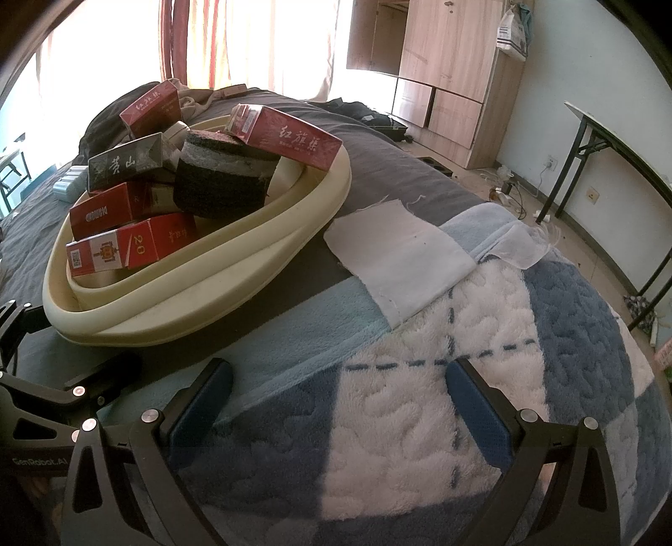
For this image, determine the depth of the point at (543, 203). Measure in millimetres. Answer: 1274 millimetres
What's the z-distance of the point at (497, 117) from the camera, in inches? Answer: 46.6 inches
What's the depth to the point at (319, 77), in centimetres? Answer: 154.7 centimetres
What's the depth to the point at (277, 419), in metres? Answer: 0.090 metres
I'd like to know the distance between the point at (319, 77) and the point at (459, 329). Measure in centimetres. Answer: 214.1 centimetres
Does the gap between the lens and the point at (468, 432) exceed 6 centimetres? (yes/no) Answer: yes
